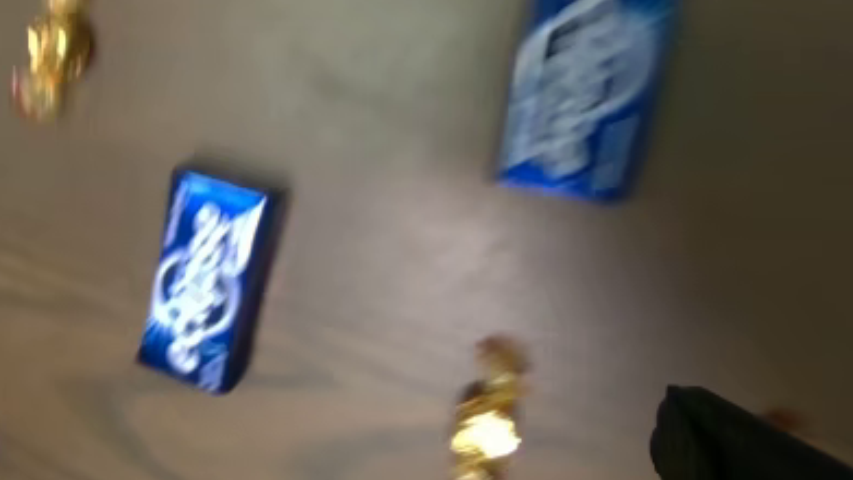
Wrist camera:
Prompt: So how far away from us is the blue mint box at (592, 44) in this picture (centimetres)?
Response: Close to 20.2 cm.

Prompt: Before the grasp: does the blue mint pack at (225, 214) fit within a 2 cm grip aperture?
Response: Nope.

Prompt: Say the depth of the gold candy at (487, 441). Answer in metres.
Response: It's roughly 0.247 m from the lens.

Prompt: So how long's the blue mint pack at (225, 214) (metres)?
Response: I'd put the blue mint pack at (225, 214) at 0.076 m.

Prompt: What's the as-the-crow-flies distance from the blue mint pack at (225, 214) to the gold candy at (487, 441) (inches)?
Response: Approximately 4.7 in.

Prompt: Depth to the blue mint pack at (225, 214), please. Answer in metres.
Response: About 0.248 m from the camera.

